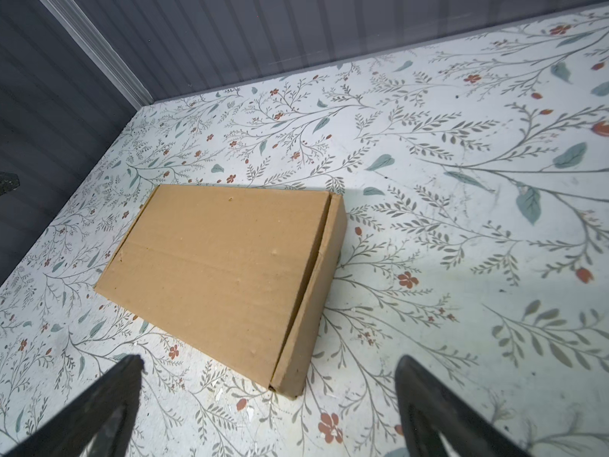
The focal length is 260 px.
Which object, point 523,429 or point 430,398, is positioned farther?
point 523,429

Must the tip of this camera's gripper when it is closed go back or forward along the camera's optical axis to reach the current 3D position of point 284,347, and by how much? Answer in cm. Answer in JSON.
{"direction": "forward", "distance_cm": 9.6}

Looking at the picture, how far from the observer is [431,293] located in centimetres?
22.9

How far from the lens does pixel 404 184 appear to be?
28.8 centimetres

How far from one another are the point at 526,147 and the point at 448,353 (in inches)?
7.58

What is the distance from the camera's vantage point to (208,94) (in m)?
0.573

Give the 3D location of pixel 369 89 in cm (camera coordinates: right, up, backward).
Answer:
(9.0, 18.8, -38.3)

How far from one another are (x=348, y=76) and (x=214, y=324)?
39.3 cm

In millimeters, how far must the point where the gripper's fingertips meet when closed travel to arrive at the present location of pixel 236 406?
175

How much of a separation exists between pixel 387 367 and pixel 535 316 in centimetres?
10.4

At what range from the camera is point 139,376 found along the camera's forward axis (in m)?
0.085

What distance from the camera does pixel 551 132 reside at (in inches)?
10.46

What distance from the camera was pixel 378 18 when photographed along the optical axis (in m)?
0.416

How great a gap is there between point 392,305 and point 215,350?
153mm

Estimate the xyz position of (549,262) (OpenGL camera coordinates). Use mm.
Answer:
(176, -23, -217)

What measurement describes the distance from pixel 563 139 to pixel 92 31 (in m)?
0.925

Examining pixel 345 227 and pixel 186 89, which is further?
pixel 186 89

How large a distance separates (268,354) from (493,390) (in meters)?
0.149

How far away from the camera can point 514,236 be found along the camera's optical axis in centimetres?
23.2

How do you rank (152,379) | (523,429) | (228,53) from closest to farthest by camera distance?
(523,429)
(152,379)
(228,53)

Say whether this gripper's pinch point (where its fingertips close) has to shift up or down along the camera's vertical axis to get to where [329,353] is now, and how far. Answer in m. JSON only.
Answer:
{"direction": "down", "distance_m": 0.052}

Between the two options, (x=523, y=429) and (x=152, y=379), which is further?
(x=152, y=379)

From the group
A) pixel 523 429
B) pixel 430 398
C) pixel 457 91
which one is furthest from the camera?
pixel 457 91

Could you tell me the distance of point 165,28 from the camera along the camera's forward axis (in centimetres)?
52.5

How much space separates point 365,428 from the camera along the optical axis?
19.7 cm

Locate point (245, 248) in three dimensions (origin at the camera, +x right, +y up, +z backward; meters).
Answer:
(-0.059, -0.018, -0.246)

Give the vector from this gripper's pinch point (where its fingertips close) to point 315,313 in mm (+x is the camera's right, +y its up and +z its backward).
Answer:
(22, -20, -130)
